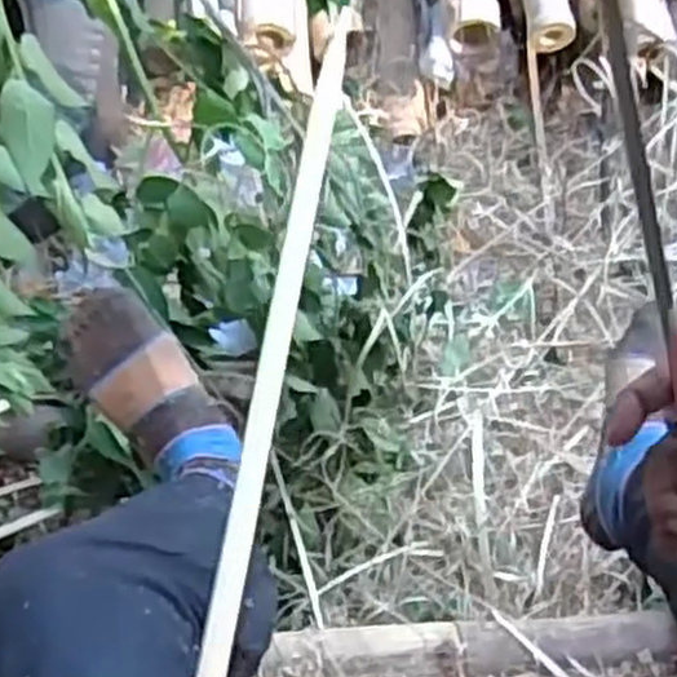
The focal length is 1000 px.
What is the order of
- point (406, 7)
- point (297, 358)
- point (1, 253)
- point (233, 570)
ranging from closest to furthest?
1. point (233, 570)
2. point (1, 253)
3. point (297, 358)
4. point (406, 7)

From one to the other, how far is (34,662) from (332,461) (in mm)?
705

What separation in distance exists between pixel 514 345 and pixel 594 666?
28.17 inches

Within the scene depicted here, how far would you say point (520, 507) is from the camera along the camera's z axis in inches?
45.91

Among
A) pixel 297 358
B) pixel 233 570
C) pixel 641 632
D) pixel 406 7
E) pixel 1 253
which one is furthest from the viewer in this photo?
pixel 406 7

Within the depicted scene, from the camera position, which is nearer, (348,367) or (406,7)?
(348,367)

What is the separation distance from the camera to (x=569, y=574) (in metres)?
1.170

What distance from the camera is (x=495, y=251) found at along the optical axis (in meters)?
1.386

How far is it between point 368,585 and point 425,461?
0.539ft

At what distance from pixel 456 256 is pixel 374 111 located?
261mm

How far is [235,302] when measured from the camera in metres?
0.857

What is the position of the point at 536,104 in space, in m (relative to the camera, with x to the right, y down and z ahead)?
(0.286, -0.333, 1.466)

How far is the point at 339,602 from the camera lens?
1.095m

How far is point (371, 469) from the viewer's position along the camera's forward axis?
115.2 centimetres

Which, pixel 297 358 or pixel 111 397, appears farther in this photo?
pixel 297 358

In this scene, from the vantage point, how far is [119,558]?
1.553 feet

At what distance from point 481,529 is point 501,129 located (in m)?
0.612

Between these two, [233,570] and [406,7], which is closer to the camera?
[233,570]

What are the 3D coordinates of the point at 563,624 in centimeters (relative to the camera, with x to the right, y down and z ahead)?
(13.6, 17.3, 58.5)

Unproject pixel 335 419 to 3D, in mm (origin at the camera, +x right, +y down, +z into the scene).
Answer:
(-3, 87, 1058)

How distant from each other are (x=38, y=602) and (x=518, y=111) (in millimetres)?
1200

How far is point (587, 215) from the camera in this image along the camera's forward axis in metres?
1.364

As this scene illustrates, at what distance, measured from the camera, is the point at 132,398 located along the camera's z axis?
822mm
